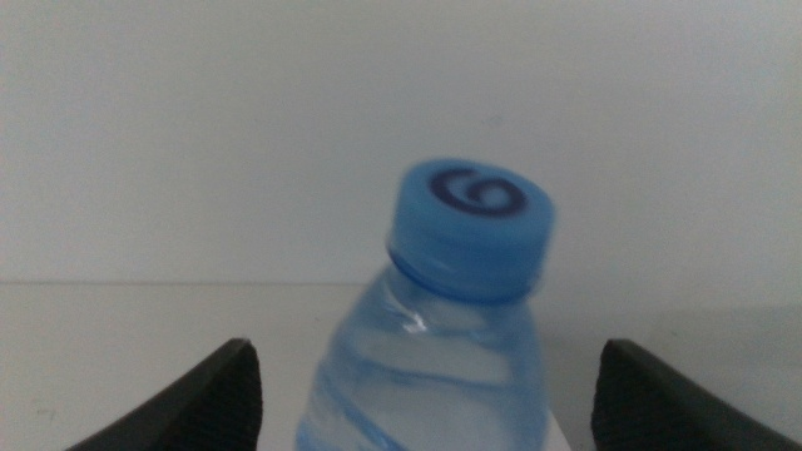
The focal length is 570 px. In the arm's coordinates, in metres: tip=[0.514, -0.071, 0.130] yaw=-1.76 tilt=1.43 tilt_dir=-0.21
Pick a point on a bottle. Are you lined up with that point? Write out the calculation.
Bottle: at (466, 232)
Going straight down, the gripper lands: below the picture
Gap right in the picture: about 0.044 m
Gap up in the picture: about 0.209 m
Picture right, in the arm's axes = (cos(yaw), sin(yaw)) = (cos(-1.76), sin(-1.76)) = (-0.188, -0.982)
Picture up, in the arm's axes = (-sin(yaw), cos(yaw)) = (0.982, -0.188)
Move = gap right * picture right + gap up * picture up = 0.044 * (-0.188, -0.982) + 0.209 * (0.982, -0.188) = (0.197, -0.082) m
New position = tip + move = (0.514, -0.071) + (0.197, -0.082) = (0.711, -0.153) m
Distance to move = sqrt(0.197^2 + (-0.082)^2) = 0.213 m
Lined up (within 0.02 m)? 0.213 >= 0.02, so no
